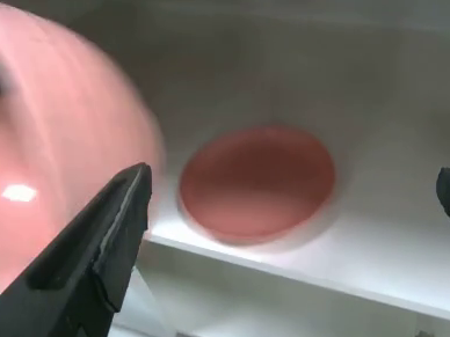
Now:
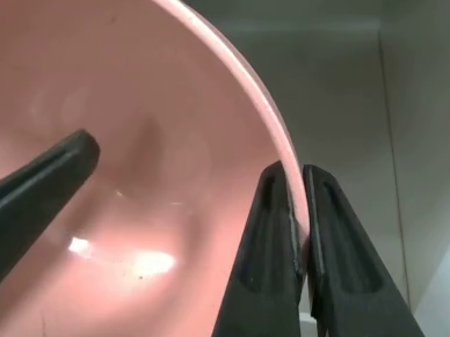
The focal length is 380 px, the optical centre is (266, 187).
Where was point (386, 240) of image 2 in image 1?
out of view
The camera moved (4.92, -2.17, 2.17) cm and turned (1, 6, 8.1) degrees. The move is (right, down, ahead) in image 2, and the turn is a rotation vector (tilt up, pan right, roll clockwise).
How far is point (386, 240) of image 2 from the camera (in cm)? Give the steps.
Match in image 1: out of view, so can't triangulate
Depth by eye ~ 37.6 cm
